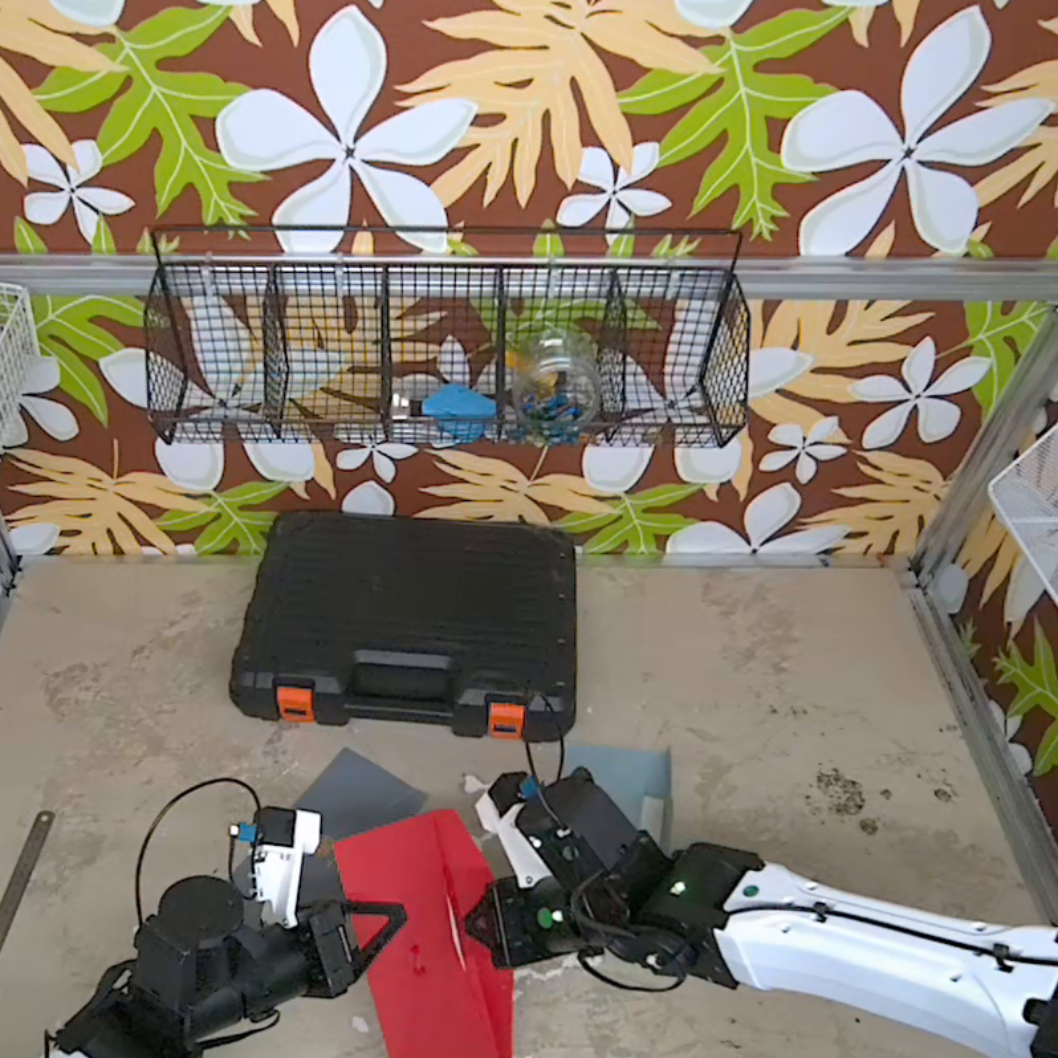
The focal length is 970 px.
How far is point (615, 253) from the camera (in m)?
0.953
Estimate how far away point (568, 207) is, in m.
0.916
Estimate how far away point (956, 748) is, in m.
1.067
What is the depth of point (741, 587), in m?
1.215
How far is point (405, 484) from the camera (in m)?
1.187
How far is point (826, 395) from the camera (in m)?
1.083
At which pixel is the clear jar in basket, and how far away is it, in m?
(556, 377), 0.997 m
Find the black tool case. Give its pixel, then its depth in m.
(410, 622), 1.061 m
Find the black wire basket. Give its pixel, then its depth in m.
(330, 334), 0.983 m
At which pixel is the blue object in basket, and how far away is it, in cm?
(462, 414), 95.9 cm
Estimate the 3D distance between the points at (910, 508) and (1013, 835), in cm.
41.8
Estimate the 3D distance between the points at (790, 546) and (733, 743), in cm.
33.5
